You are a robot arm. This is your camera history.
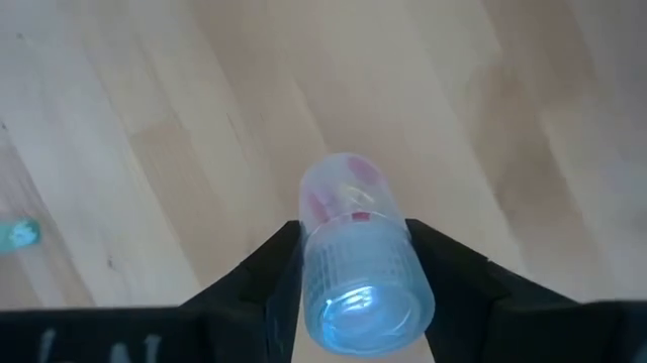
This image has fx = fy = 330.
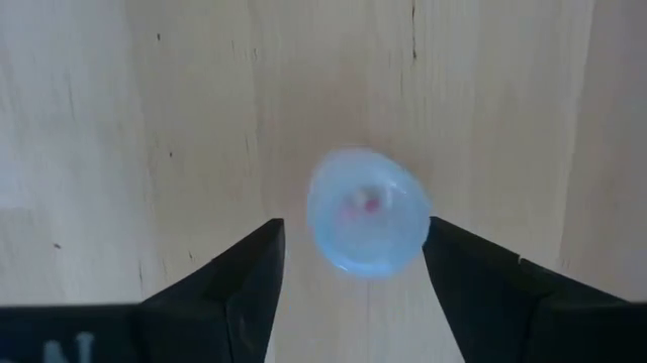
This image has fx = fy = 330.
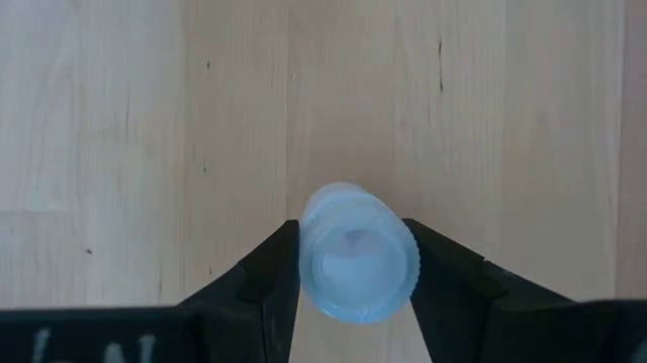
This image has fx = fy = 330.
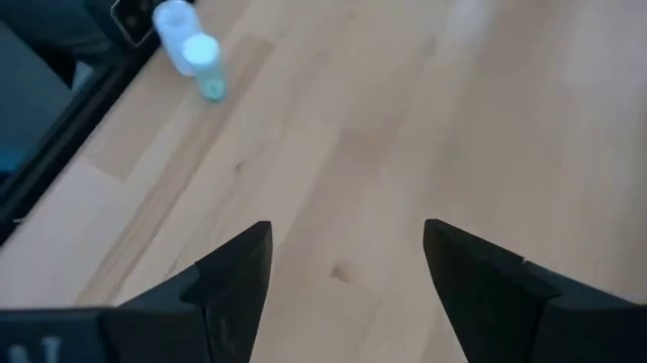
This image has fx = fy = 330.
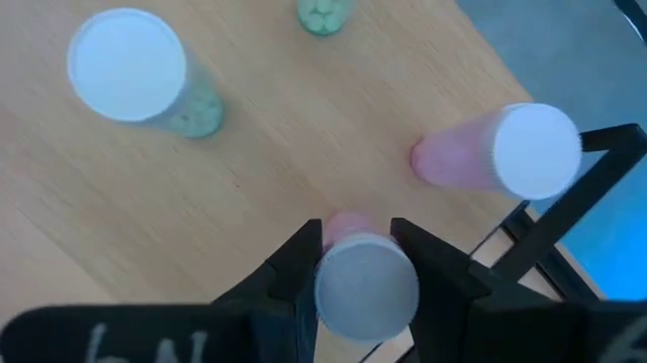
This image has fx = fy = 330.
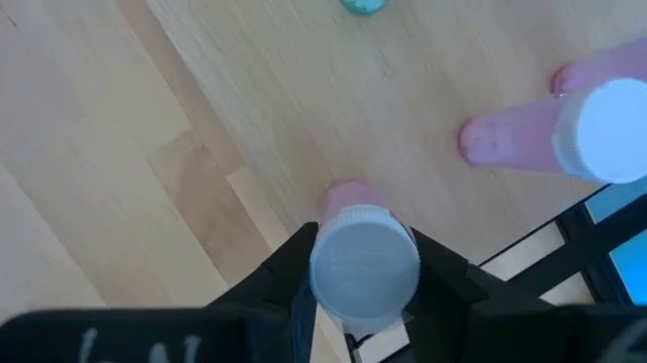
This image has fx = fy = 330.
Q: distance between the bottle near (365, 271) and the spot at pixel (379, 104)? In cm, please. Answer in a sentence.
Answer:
It comes to 7.9 cm.
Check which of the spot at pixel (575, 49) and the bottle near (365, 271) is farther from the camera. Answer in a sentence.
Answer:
It would be the spot at pixel (575, 49).
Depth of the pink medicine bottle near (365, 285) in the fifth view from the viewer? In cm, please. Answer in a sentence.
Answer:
The pink medicine bottle near (365, 285) in the fifth view sits about 7.5 cm away.
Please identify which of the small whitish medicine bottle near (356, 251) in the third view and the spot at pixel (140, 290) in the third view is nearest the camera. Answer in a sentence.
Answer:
The small whitish medicine bottle near (356, 251) in the third view is closer.
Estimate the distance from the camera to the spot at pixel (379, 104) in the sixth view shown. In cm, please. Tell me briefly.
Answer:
Approximately 13.5 cm.
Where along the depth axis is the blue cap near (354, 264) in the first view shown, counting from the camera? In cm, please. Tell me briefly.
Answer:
Maybe 7.7 cm.
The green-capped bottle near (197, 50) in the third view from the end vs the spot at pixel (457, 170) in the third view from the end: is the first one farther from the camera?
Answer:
Nope.
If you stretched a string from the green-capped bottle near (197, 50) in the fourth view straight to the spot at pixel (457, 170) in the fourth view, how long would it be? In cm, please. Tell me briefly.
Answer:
Around 24.6 cm.
